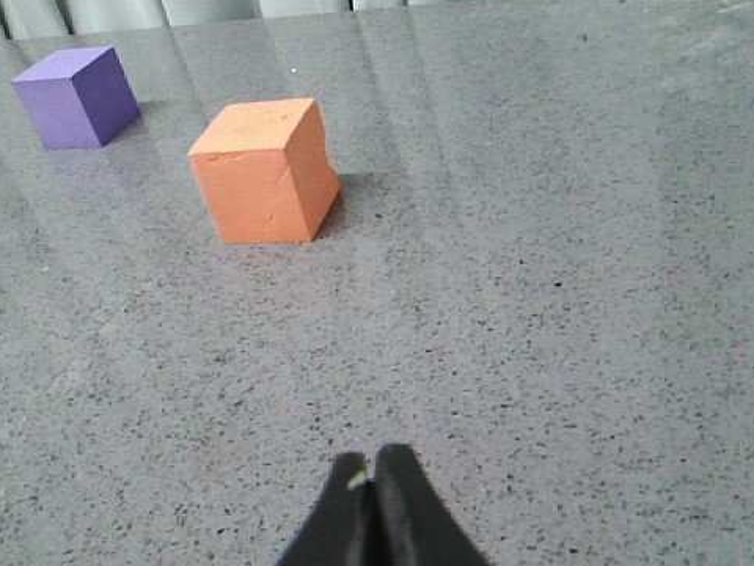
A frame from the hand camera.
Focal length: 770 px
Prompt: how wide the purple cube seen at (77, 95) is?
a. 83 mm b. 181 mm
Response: a. 83 mm

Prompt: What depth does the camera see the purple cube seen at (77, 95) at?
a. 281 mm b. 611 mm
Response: b. 611 mm

